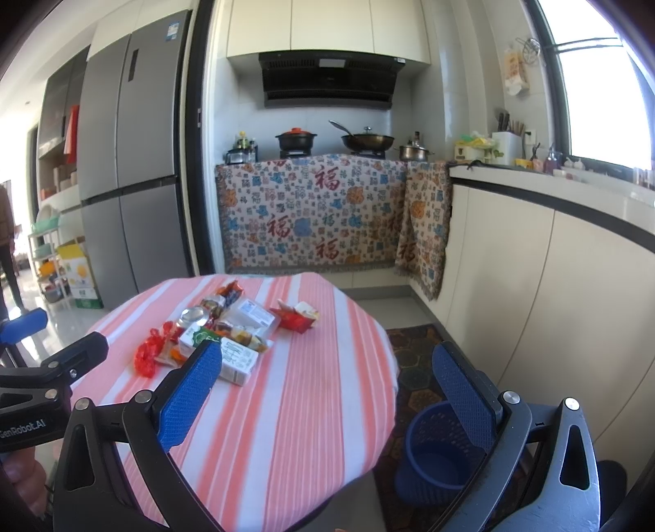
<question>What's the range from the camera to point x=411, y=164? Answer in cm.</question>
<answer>It's 110.9 cm away.</answer>
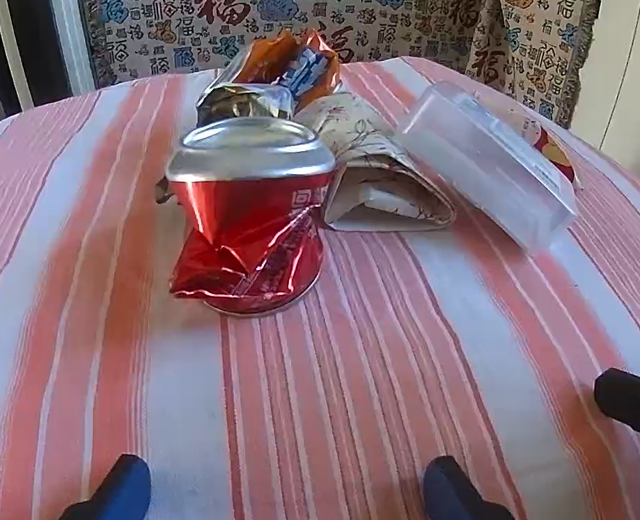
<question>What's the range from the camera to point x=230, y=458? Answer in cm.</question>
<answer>It's 11.0 cm away.</answer>
